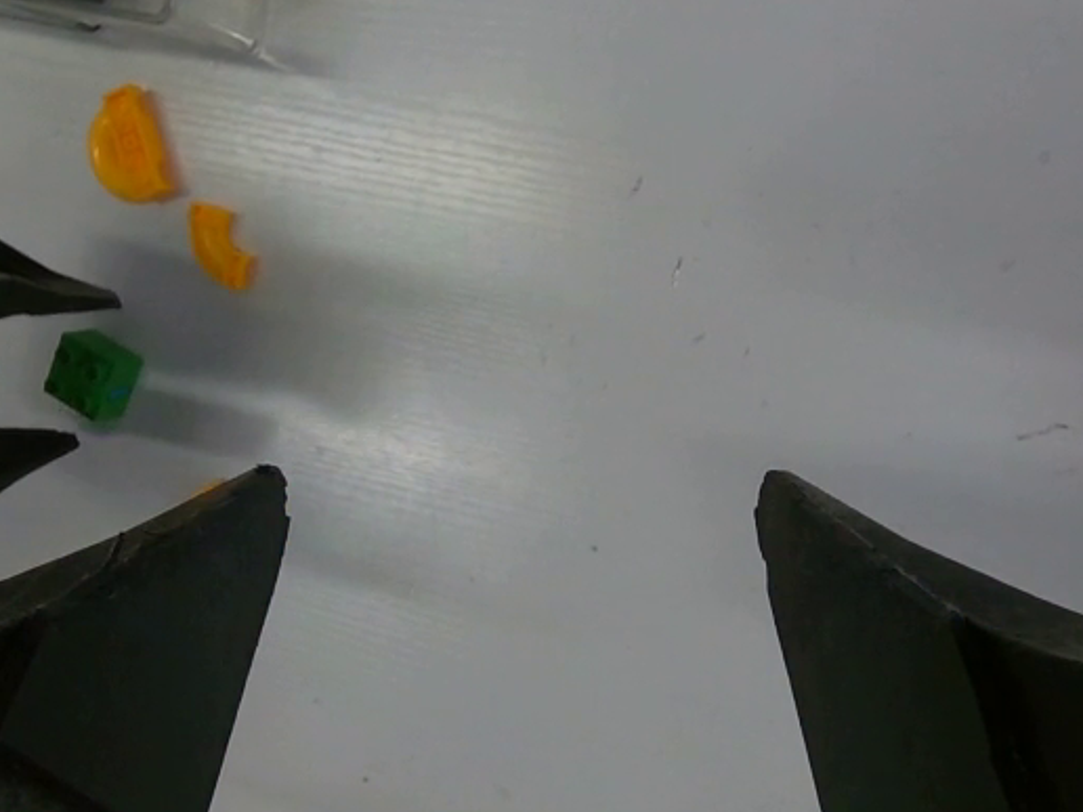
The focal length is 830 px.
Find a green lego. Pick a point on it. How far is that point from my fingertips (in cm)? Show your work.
Where the fingertips would meet: pixel (518, 488), depth: about 14.9 cm
Green lego: pixel (95, 370), depth: about 37.7 cm
Ahead = object depth - fingertip depth = 37.7 - 14.9 = 22.8 cm
Right of the fingertips: about -20.3 cm
Down from the fingertips: about -2.6 cm
Total distance = sqrt(ahead^2 + right^2 + down^2) = sqrt(22.8^2 + (-20.3)^2 + (-2.6)^2) = 30.6 cm
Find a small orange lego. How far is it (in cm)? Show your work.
Pixel: (133, 164)
Edge pixels: (109, 93), (143, 201)
Size in pixels = sqrt((143 - 109)^2 + (201 - 93)^2) = 113 px
Real size: about 4.9 cm
Depth = focal length * real size / size in pixels = 830 * 4.9 / 113 = 36.0 cm
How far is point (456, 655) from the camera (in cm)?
37.7
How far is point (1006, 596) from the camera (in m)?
0.089
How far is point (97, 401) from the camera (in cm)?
37.7
